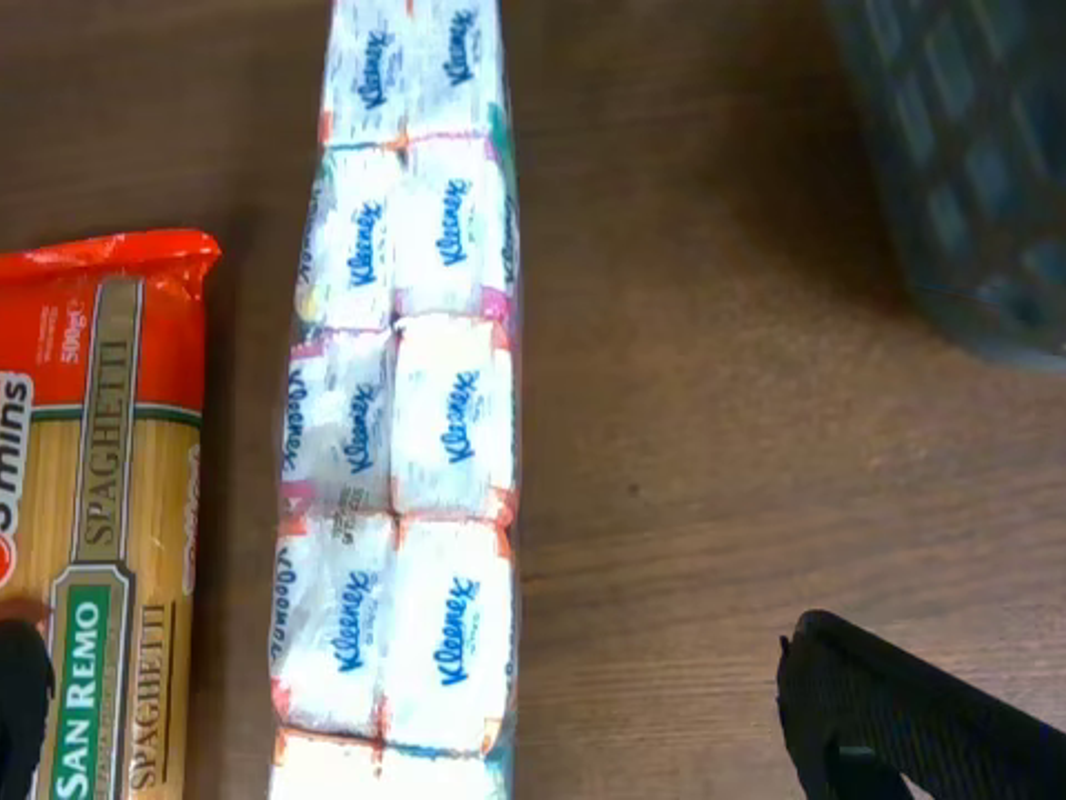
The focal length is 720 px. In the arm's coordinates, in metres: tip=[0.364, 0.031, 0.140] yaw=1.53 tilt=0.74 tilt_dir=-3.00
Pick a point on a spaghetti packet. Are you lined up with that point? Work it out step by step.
Spaghetti packet: pixel (87, 545)
Spot straight below the gripper: (480, 633)
Offset right in the picture ≈ -0.128 m
Offset up in the picture ≈ 0.022 m
Picture right, in the arm's axes = (cos(yaw), sin(yaw)) = (cos(1.53), sin(1.53)) = (0.041, 0.999)
Picture up, in the arm's axes = (-sin(yaw), cos(yaw)) = (-0.999, 0.041)
Move = offset right × picture right + offset up × picture up = -0.128 × (0.041, 0.999) + 0.022 × (-0.999, 0.041) = (-0.027, -0.127) m
Goal = tip + move = (0.364, 0.031) + (-0.027, -0.127) = (0.337, -0.096) m
Length of the move = √((-0.027)² + (-0.127)²) = 0.130 m
Lined up (within 0.02 m)? 0.130 ≥ 0.02, so no
